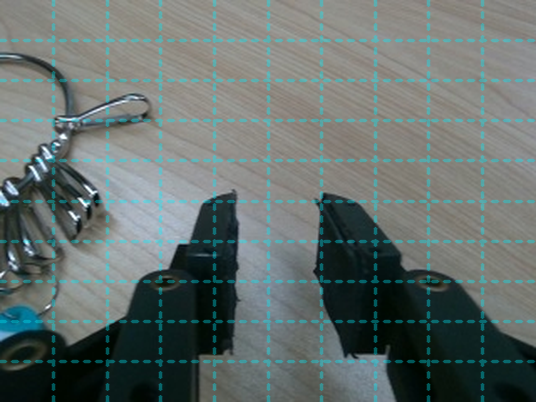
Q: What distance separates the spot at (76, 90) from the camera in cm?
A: 15.4 cm
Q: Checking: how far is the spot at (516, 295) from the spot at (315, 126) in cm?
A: 9.3 cm
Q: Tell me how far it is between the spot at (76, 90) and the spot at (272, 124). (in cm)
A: 8.7 cm
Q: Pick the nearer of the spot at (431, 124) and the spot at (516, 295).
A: the spot at (516, 295)
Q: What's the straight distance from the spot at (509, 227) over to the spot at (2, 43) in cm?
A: 23.2 cm
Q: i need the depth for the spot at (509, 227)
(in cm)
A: 13.6 cm
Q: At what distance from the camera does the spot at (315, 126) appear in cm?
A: 15.3 cm
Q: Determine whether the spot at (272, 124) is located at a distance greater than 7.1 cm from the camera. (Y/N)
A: Y
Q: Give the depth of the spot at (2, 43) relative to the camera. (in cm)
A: 16.5 cm
